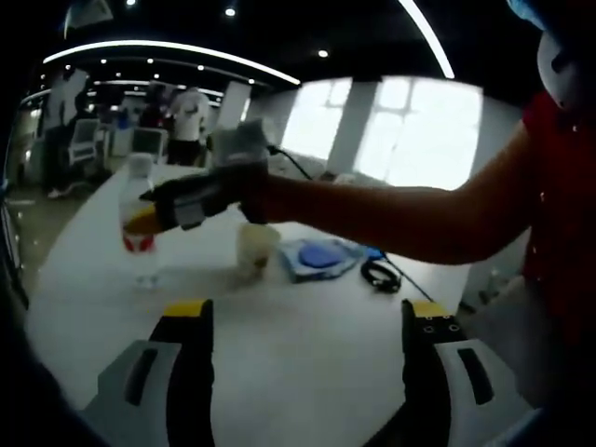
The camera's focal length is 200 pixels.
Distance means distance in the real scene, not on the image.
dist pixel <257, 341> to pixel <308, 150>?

Approximately 159.0 inches

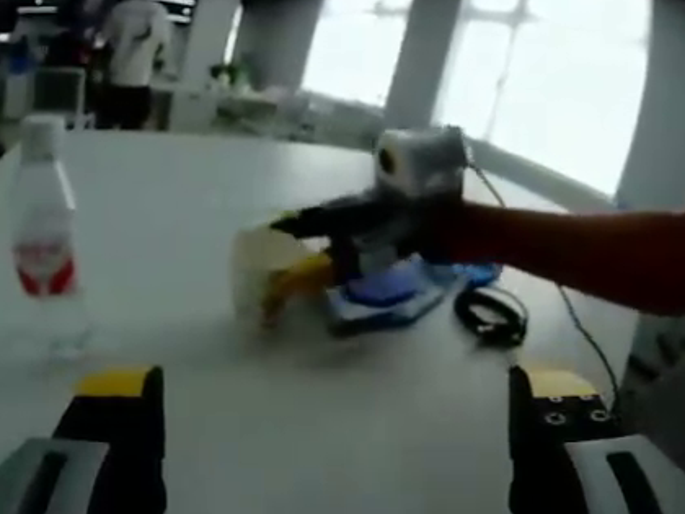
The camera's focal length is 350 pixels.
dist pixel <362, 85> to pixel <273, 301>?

Approximately 149.1 inches

